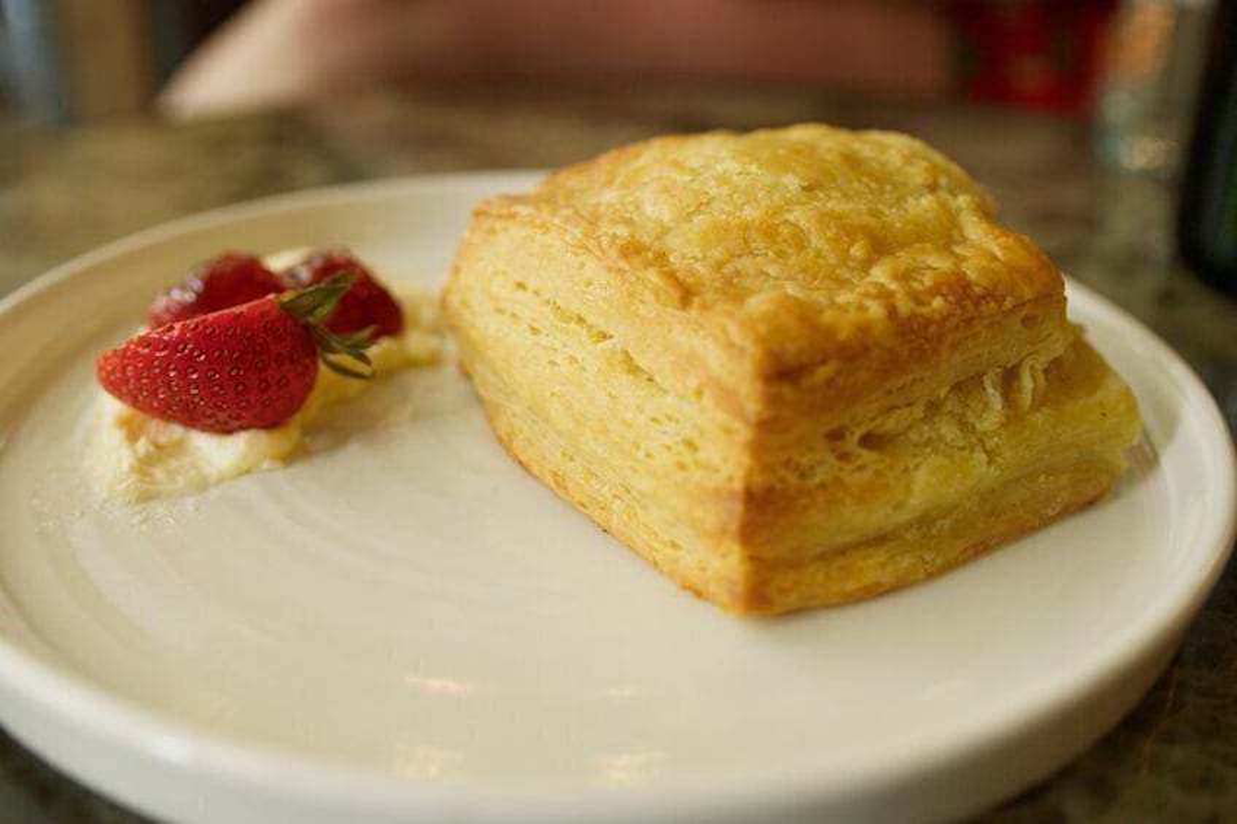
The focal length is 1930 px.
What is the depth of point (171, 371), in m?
0.27
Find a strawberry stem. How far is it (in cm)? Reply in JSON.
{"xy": [324, 337], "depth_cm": 28.3}
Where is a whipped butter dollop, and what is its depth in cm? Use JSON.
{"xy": [222, 458], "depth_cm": 27.6}
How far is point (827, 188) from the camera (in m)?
0.27
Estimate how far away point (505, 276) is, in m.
0.28
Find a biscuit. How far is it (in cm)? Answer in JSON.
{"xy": [782, 363], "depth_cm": 23.8}
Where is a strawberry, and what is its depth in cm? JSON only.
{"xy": [232, 362], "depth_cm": 27.3}
